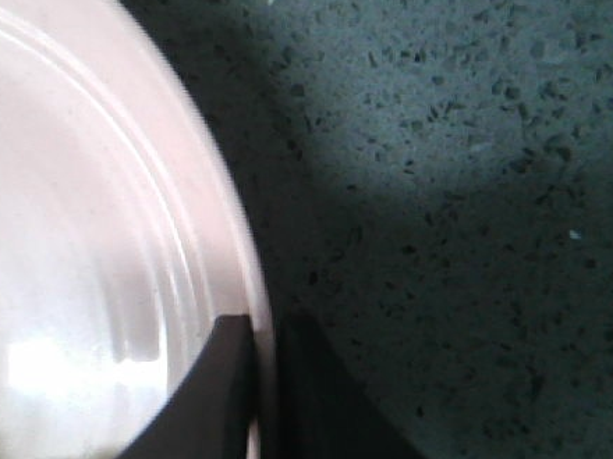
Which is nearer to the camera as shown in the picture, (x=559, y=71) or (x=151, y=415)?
(x=559, y=71)

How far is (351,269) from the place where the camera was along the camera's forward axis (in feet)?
0.418

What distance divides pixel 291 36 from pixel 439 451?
3.15 inches

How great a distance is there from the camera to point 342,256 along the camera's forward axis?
0.127 metres

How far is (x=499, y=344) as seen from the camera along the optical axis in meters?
0.124

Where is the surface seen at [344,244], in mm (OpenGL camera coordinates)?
(7, -3, -127)

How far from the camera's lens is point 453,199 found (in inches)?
4.83

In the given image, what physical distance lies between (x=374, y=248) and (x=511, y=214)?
24mm

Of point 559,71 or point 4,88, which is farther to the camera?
point 4,88

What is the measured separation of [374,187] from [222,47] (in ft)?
0.127

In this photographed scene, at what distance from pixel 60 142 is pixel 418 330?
0.080 m

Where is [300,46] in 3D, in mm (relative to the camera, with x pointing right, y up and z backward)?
(-1, 34, -125)

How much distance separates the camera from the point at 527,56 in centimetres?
11.8

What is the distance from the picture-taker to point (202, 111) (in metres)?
0.129

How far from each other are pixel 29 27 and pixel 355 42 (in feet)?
0.218

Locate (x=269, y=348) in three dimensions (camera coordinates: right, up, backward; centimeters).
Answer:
(-0.6, -2.0, -11.6)

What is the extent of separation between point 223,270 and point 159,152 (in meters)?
0.027

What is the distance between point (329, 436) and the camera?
0.264ft

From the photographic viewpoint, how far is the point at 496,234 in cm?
12.2

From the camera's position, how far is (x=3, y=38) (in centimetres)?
13.8

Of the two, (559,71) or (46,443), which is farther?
(46,443)
